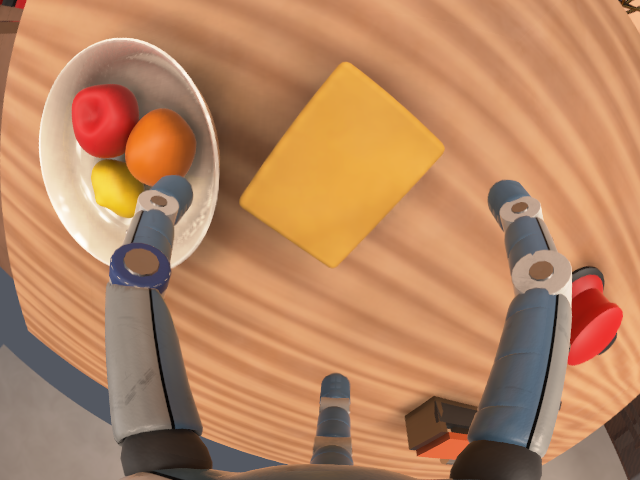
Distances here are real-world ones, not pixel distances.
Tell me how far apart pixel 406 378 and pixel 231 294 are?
220 mm

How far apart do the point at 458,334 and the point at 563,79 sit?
0.261 metres

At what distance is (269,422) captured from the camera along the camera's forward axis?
0.380m

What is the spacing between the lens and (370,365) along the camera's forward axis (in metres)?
0.299

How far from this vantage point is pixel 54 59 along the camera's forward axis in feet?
0.514

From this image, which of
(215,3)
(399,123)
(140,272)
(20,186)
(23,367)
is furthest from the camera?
(23,367)

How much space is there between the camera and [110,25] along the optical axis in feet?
0.490

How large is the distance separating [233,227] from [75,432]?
4312mm

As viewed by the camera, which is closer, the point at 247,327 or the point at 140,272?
the point at 140,272

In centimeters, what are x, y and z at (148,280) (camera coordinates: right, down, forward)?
(-4.4, 1.0, 6.6)

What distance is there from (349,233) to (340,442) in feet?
0.341

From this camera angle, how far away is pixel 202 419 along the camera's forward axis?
0.401 m

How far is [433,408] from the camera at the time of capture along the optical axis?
0.315m

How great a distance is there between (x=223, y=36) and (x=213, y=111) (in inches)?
2.18

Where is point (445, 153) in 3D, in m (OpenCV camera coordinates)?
(0.090, -0.062, 0.192)

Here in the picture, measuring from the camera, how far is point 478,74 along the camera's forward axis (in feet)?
0.532

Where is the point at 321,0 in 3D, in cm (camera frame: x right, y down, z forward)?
(0.1, -15.6, 14.8)

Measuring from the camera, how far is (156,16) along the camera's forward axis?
0.493ft

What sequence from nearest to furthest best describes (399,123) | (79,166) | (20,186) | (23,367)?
1. (399,123)
2. (79,166)
3. (20,186)
4. (23,367)

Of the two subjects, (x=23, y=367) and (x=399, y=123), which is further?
(x=23, y=367)

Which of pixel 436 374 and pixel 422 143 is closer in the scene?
pixel 422 143

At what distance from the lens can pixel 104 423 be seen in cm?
255.6

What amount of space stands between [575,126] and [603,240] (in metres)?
0.139
